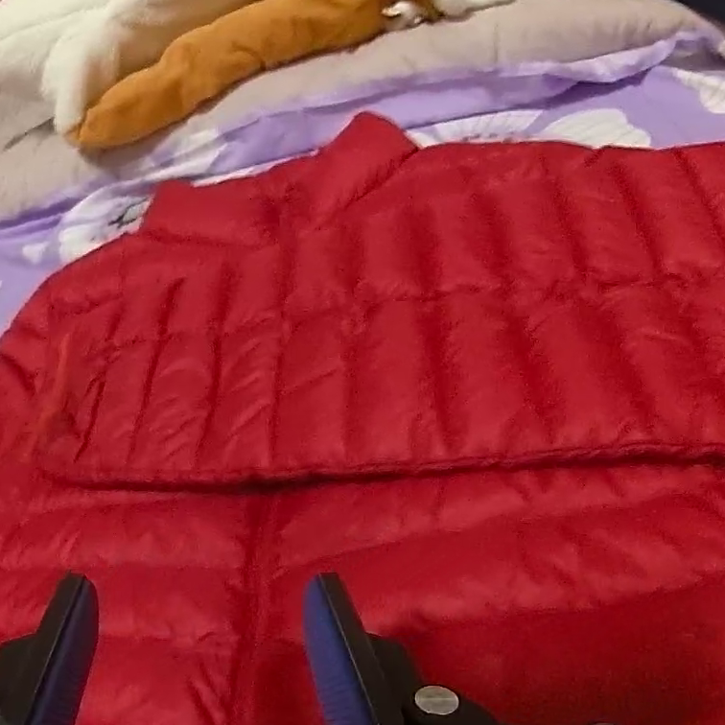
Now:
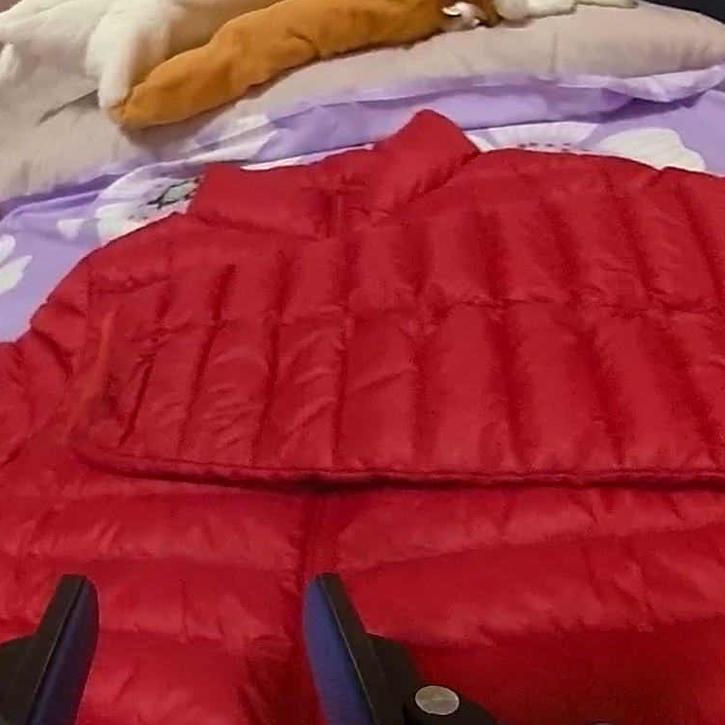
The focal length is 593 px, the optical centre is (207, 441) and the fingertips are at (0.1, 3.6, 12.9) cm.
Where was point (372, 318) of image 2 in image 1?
[307, 321]
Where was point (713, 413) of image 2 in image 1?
[647, 387]
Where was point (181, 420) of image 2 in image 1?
[131, 432]
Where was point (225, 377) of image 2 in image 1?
[172, 388]
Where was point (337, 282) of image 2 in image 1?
[276, 288]
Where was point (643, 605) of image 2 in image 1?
[581, 584]
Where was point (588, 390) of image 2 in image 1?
[518, 374]
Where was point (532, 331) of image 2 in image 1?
[462, 320]
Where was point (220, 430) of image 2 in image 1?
[166, 438]
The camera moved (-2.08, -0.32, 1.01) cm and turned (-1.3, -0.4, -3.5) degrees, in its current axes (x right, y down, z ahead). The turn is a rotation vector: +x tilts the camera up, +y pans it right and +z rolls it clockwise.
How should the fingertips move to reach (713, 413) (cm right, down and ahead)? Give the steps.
In image 1: (647, 387)
Lens distortion: too large to triangulate
Estimated depth ~ 14.3 cm
Right of the camera ~ 16.8 cm
Down from the camera ~ -0.9 cm
From the fingertips = (right, down, depth) - fingertips = (16.8, -0.9, 14.3) - (0.1, 3.6, 12.9) = (16.7, -4.5, 1.4) cm
Would closing now pinch that exact spot? no
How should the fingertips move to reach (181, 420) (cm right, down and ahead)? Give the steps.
In image 1: (131, 432)
Lens distortion: small
Without the rotation = (131, 432) rotated by (1.3, 0.4, 3.5) degrees = (136, 414)
Disparity in x = 136 - 181 = -45 px
Pixels from centre = 136 - 207 = -71 px
Depth = (focal length * move right - pixels from centre * move ahead) / disparity = (593 * (-2.08) - (-71) * 1.01) / (-45) = (-1233.44 - (-71.71)) / (-45) = -1161.73 / (-45) = 25.8 cm
Right of the camera = (x - centre x) * depth / focal length = (181 - 207) * 25.8 / 593 = -1.1 cm
Down from the camera = (y - centre y) * depth / focal length = (420 - 441) * 25.8 / 593 = -0.9 cm
From the fingertips = (right, down, depth) - fingertips = (-1.1, -0.9, 25.8) - (0.1, 3.6, 12.9) = (-1.2, -4.5, 12.9) cm
Would closing now pinch that exact spot? no
